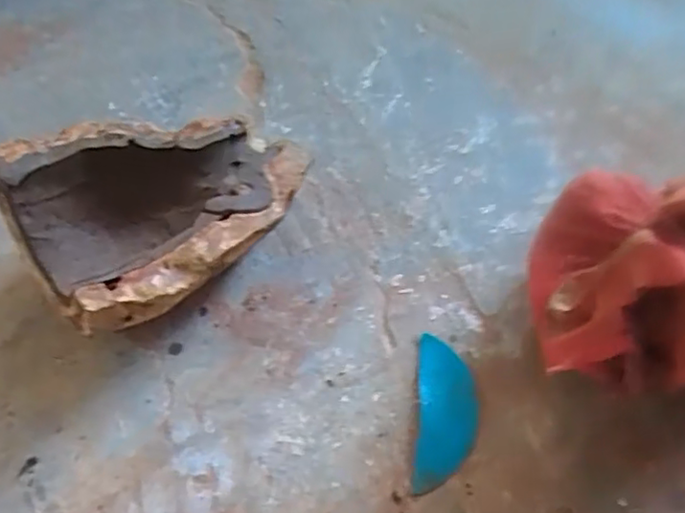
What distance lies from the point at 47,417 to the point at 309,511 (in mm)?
218

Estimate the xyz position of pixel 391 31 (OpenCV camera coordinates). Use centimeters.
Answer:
(5.6, -25.7, 70.6)

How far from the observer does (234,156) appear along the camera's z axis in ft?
1.828

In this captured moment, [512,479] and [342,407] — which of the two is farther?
[342,407]

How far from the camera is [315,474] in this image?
43.5 cm

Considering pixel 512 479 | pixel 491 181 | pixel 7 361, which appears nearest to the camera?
pixel 512 479

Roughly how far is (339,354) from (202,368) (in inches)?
4.25

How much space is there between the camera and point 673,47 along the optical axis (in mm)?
642

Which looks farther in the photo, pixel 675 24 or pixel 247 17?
pixel 247 17

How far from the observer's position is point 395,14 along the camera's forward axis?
2.316 feet

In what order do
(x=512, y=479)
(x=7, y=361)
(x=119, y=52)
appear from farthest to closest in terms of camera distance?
(x=119, y=52) > (x=7, y=361) > (x=512, y=479)

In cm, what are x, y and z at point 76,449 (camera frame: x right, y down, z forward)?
(-19.6, 14.2, 46.0)

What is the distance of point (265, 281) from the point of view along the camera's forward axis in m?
0.537

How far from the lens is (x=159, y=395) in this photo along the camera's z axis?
0.474m

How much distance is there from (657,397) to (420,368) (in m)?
0.172

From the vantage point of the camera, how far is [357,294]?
524 mm

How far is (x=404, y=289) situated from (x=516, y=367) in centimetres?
11.2

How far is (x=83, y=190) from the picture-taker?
52.3 centimetres

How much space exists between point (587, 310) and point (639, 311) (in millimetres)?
31

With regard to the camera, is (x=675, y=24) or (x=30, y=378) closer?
(x=30, y=378)

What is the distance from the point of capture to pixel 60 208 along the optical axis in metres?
0.517

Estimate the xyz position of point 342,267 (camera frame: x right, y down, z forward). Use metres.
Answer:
(0.000, 0.010, 0.538)

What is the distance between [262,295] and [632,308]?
0.293 metres
